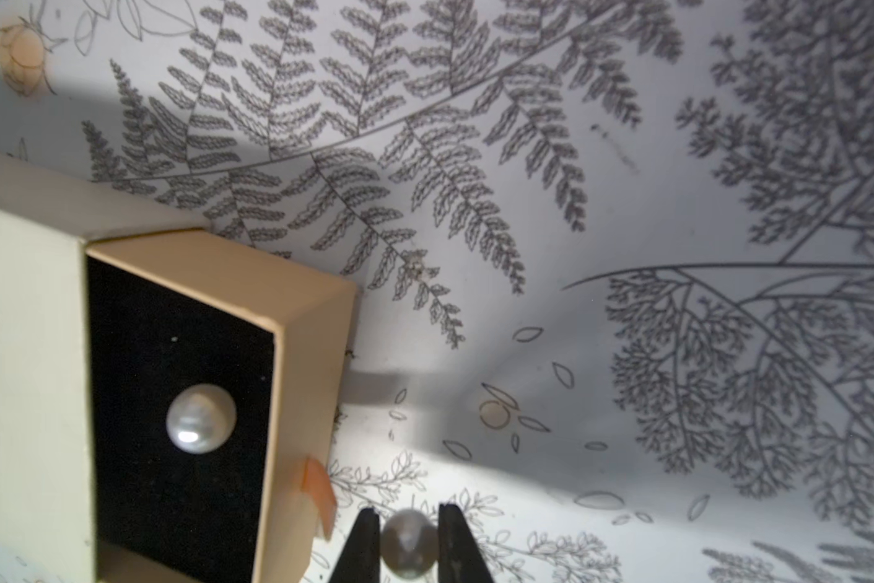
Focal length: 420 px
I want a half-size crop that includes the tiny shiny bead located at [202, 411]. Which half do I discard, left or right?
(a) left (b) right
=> (b)
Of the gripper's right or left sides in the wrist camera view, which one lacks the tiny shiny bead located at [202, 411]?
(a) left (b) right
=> (b)
